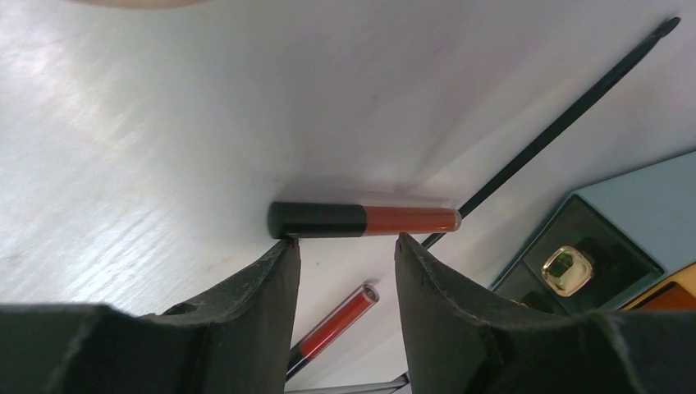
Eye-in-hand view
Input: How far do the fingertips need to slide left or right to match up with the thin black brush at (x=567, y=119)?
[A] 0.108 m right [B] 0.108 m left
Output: [A]
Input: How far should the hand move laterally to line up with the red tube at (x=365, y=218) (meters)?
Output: 0.008 m right
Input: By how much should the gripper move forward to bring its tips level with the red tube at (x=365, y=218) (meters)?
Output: 0.006 m
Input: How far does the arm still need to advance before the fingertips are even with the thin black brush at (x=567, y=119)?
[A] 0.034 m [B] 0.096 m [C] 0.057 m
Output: [C]
